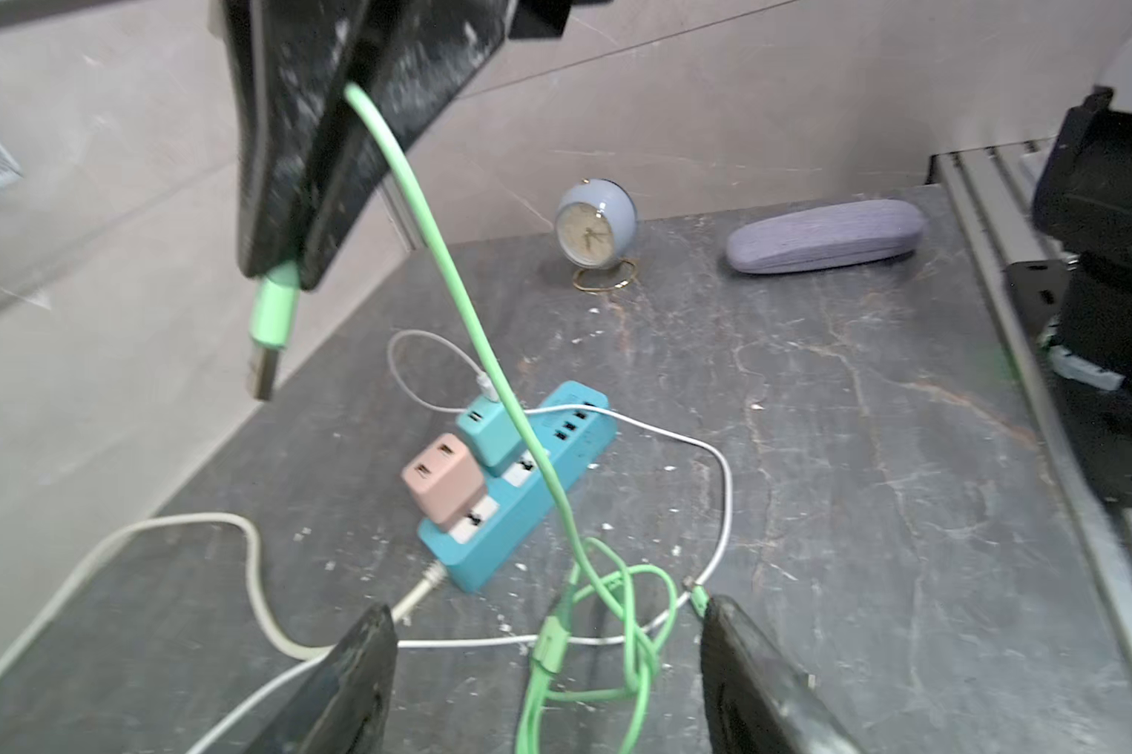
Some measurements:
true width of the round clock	9 cm.
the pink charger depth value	31 cm.
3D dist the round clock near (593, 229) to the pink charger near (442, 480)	32 cm.
